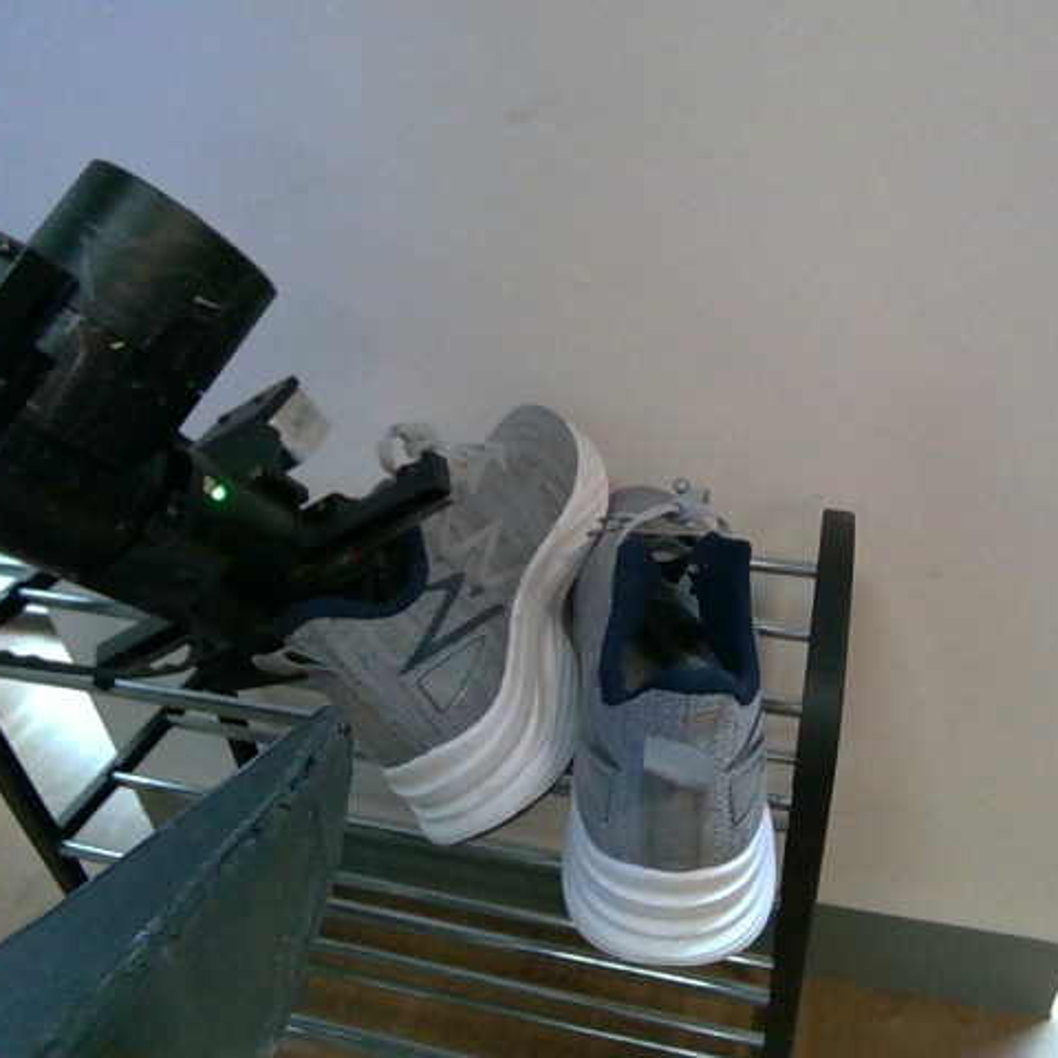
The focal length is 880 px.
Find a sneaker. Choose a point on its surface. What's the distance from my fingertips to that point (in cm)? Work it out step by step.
Where the fingertips would meet: at (713, 736), depth: about 10.0 cm
Sneaker: at (671, 843), depth: about 31.8 cm
Ahead = object depth - fingertip depth = 31.8 - 10.0 = 21.8 cm
Right of the fingertips: about 0.2 cm
Down from the fingertips: about 8.8 cm
Distance = sqrt(ahead^2 + right^2 + down^2) = sqrt(21.8^2 + 0.2^2 + 8.8^2) = 23.5 cm
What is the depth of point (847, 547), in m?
0.483
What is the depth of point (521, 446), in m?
0.403
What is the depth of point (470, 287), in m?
0.525
